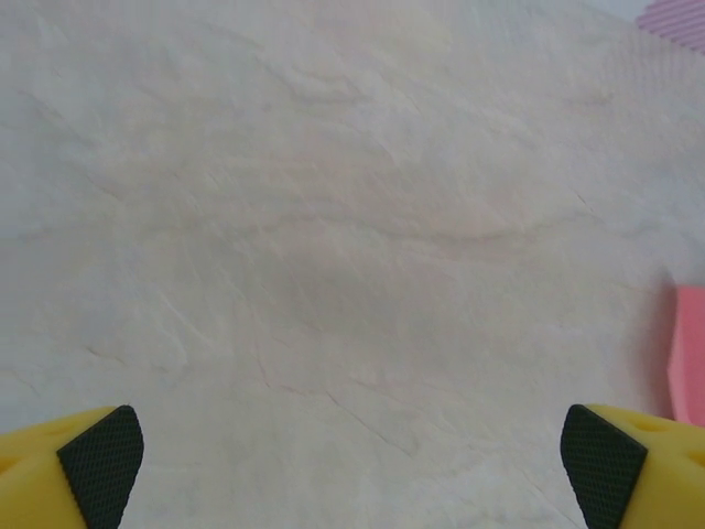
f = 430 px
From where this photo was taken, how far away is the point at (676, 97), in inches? 16.6 in
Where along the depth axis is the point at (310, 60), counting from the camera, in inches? 13.9 in
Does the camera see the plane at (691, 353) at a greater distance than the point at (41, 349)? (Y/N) Y
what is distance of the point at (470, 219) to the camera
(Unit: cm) 32.3 cm
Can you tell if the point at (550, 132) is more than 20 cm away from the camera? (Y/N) Y
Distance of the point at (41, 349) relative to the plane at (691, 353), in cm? 42.3 cm
